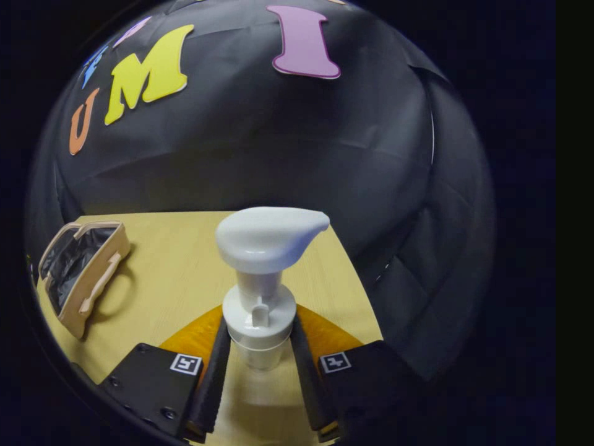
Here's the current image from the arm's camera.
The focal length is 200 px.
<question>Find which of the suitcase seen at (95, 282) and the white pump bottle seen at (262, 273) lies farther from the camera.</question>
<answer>I think the suitcase.</answer>
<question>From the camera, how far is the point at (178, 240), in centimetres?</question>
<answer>It's about 40.4 cm away.</answer>
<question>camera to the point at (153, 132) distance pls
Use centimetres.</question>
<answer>It's roughly 41.7 cm from the lens.</answer>
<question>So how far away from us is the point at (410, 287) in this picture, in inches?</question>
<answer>The depth is 27.6 in.</answer>
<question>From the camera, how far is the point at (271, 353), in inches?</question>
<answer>It's 4.7 in away.</answer>
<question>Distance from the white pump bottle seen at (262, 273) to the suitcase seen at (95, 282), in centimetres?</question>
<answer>About 35.1 cm, straight-line.</answer>
